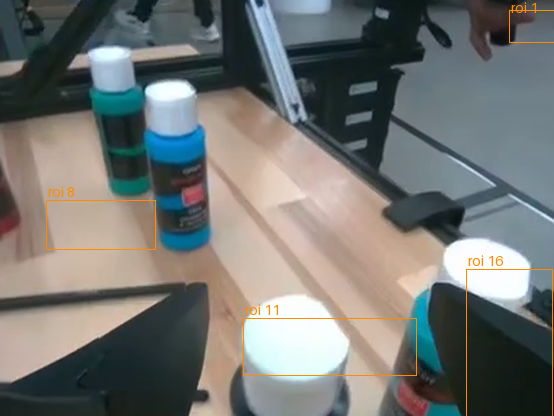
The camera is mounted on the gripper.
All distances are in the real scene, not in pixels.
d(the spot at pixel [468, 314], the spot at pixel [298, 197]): 254 mm
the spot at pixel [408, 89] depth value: 2781 mm
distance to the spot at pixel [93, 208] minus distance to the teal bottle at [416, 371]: 167 mm
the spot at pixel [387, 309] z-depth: 248 mm
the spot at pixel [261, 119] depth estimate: 450 mm
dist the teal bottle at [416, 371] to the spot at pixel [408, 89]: 2855 mm
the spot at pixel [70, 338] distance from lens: 224 mm
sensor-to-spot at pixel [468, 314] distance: 86 mm
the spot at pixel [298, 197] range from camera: 337 mm
